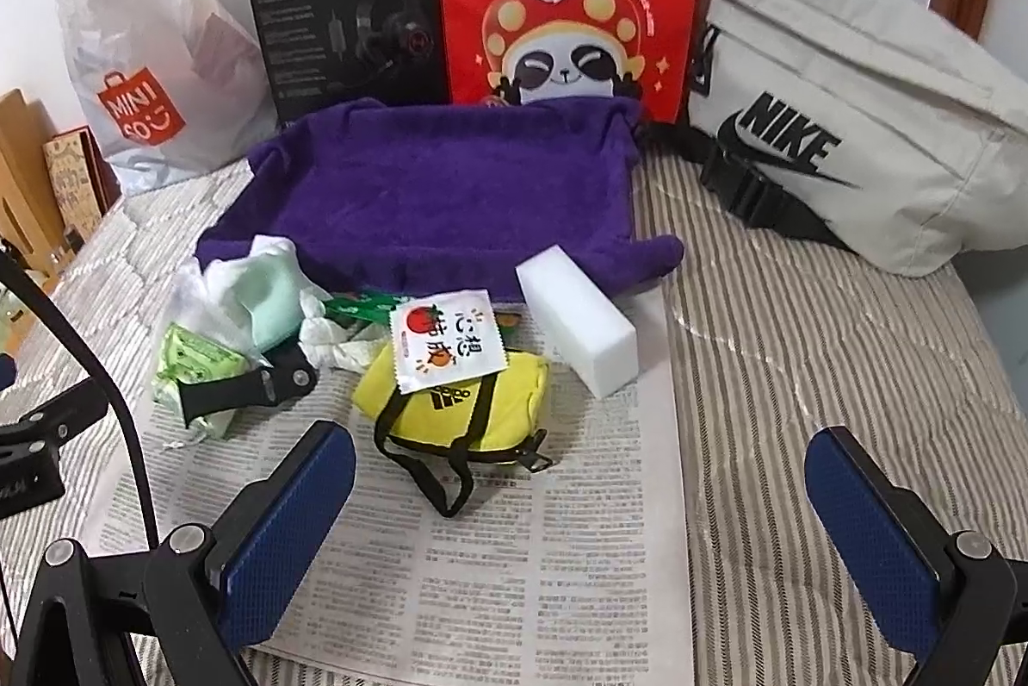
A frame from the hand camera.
Starting from the centre of the picture, which direction leads away from the white Nike bag at pixel x=902, y=149, left or right?
(A) left (B) right
(A)
The white Nike bag at pixel x=902, y=149 never gets reached by a sideways scan starting at the image centre if the scan goes which way, left or right?
(A) right (B) left
(B)
